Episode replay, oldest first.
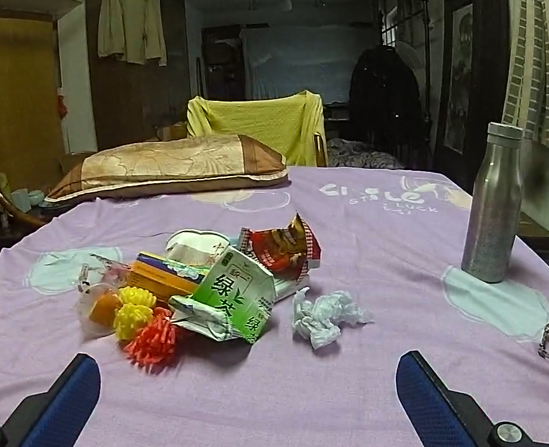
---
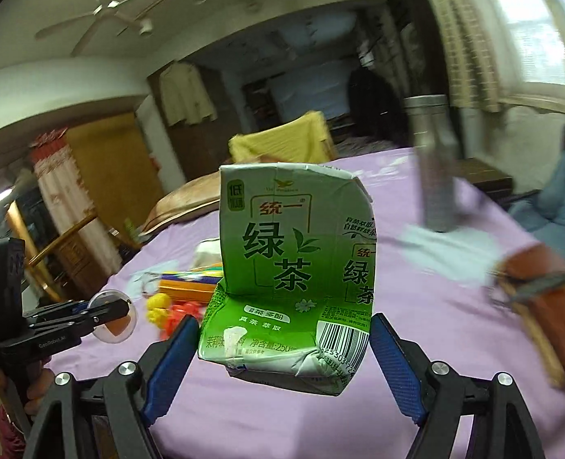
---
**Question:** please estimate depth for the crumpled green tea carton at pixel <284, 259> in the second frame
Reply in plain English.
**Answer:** The depth at the crumpled green tea carton at pixel <284, 259> in the second frame is 105 mm.

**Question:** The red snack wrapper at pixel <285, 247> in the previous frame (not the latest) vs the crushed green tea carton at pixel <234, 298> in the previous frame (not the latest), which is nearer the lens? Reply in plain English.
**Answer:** Of the red snack wrapper at pixel <285, 247> in the previous frame (not the latest) and the crushed green tea carton at pixel <234, 298> in the previous frame (not the latest), the one in front from the camera's view is the crushed green tea carton.

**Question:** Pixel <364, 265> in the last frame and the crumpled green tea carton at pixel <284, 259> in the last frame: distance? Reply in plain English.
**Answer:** distance from pixel <364, 265> in the last frame to the crumpled green tea carton at pixel <284, 259> in the last frame is roughly 35 mm

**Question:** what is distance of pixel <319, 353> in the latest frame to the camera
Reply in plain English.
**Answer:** Relative to the camera, pixel <319, 353> in the latest frame sits at a depth of 86 mm.

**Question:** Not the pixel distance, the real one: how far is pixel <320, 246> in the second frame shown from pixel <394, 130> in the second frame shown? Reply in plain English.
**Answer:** The actual distance between pixel <320, 246> in the second frame shown and pixel <394, 130> in the second frame shown is close to 2687 mm.

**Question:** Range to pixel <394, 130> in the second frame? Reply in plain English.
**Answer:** Pixel <394, 130> in the second frame lies at roughly 2292 mm from the camera.

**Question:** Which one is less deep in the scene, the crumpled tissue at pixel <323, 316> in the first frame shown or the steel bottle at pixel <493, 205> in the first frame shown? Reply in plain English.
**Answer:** Depth-wise, of the crumpled tissue at pixel <323, 316> in the first frame shown and the steel bottle at pixel <493, 205> in the first frame shown, the nearer is the crumpled tissue.

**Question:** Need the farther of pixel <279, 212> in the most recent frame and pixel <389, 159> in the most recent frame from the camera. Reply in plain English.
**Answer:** Checking pixel <279, 212> in the most recent frame against pixel <389, 159> in the most recent frame, the farther from the camera turns out to be pixel <389, 159> in the most recent frame.

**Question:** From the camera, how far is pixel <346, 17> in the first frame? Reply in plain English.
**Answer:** The z-distance from the camera to pixel <346, 17> in the first frame is 4651 mm.

